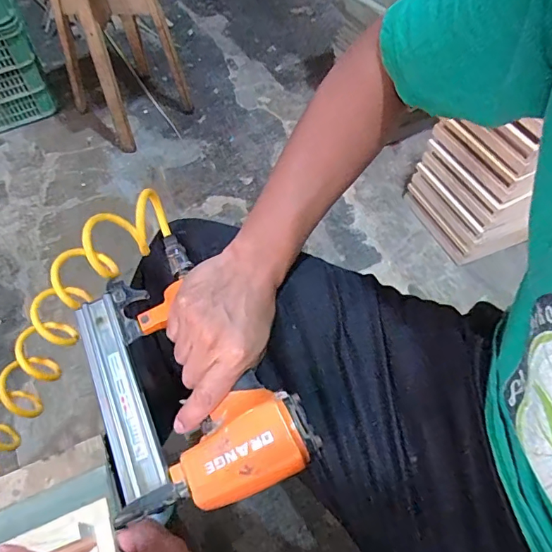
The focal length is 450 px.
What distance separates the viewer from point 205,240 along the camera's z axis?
492 millimetres

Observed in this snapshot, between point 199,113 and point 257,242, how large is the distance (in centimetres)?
109.2

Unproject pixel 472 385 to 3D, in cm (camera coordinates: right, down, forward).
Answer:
(15.5, 8.6, 37.8)

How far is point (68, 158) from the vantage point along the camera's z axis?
1274mm

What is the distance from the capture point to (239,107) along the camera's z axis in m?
1.366

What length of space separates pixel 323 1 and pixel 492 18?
1.630m

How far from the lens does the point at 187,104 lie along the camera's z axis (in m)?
1.380

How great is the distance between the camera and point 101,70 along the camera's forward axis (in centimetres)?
110.2

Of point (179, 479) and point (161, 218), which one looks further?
point (161, 218)

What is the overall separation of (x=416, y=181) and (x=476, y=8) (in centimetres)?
84.8

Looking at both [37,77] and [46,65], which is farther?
[46,65]

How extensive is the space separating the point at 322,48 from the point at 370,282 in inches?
49.33

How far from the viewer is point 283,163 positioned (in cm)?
42.6

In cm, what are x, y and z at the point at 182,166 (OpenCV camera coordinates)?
(-27.3, -31.8, 125.3)

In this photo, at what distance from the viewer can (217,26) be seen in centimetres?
159.1

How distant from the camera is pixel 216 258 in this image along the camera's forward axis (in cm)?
42.3

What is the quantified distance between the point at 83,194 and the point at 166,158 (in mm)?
254

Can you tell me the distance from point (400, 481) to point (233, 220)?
34.18 inches

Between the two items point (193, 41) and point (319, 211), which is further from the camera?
point (193, 41)

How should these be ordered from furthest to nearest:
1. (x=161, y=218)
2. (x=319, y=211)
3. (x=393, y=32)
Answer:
(x=161, y=218) > (x=319, y=211) > (x=393, y=32)

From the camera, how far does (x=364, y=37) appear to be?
39.2 cm

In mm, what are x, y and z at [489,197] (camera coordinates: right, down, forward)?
(435, -165, 946)

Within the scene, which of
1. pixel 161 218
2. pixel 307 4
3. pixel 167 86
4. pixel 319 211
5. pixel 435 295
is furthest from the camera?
pixel 307 4
